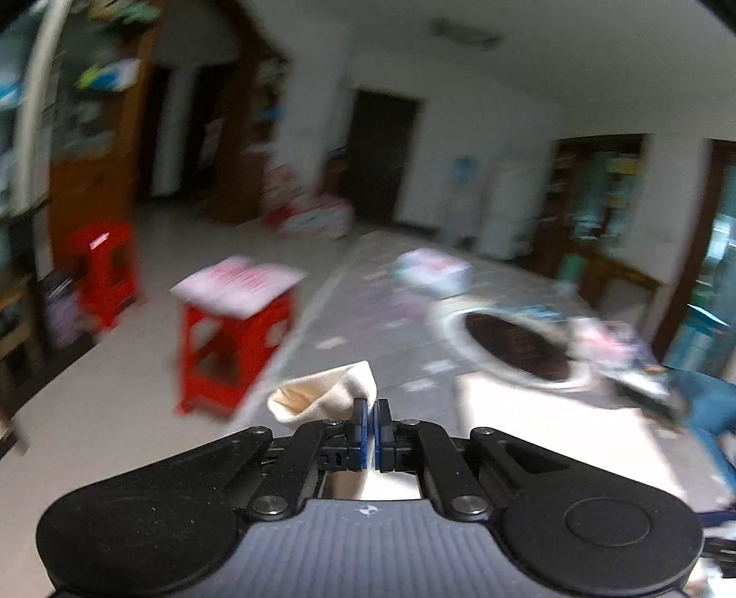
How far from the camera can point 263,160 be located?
3642 mm

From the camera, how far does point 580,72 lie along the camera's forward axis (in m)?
2.62

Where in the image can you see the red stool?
[235, 350]

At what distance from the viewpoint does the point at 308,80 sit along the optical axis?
3.36m

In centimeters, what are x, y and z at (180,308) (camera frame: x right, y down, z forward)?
(-107.0, -8.5, 171.4)

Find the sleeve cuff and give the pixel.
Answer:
(322, 398)

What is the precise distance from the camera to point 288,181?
3930 mm

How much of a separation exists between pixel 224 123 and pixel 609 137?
4316mm

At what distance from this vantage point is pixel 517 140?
412.9cm

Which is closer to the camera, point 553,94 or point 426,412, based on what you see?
point 426,412

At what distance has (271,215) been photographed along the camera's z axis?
3736 millimetres

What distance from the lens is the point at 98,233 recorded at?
1231 mm

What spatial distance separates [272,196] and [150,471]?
432.0 cm

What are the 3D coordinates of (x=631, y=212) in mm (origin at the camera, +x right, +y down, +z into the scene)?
(2491, -1060, 2418)

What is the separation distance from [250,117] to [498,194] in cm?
326.7

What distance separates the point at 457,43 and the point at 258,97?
2599 millimetres

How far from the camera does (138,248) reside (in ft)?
7.93

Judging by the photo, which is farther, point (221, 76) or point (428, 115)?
point (428, 115)

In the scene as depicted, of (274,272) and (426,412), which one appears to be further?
(274,272)

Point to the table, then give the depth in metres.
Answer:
(368, 331), 0.483 metres
